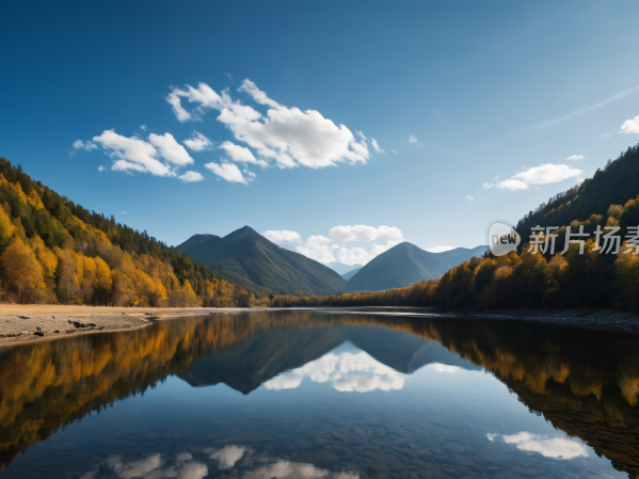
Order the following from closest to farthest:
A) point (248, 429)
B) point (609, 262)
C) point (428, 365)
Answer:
point (248, 429)
point (428, 365)
point (609, 262)

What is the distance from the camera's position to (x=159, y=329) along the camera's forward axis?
173 ft

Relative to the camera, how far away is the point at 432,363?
25.5 m

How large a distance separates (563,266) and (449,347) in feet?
212

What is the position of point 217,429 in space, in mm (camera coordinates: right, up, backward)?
(-3499, -6428, -11666)

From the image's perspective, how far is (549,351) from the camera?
1136 inches

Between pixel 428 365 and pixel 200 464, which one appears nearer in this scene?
pixel 200 464

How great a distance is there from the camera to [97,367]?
2093 centimetres

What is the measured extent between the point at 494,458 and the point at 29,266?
84.3 m

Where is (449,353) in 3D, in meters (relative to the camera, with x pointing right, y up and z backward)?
(10.74, -9.55, -30.02)

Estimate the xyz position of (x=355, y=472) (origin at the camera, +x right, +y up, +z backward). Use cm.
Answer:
(83, -553, -841)

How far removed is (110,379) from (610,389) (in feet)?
79.1

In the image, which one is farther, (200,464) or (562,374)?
(562,374)

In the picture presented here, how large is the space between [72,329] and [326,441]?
51.1 meters

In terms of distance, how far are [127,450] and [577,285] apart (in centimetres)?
9294

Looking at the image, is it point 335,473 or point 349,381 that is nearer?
point 335,473

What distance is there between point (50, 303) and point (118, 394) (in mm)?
75490

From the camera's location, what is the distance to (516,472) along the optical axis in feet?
28.4

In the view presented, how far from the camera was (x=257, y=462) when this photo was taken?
8.83 meters

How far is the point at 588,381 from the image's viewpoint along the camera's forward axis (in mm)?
18073

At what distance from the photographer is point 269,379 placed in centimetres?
2069

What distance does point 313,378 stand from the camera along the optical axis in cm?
2115

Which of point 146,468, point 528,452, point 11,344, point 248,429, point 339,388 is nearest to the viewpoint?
point 146,468
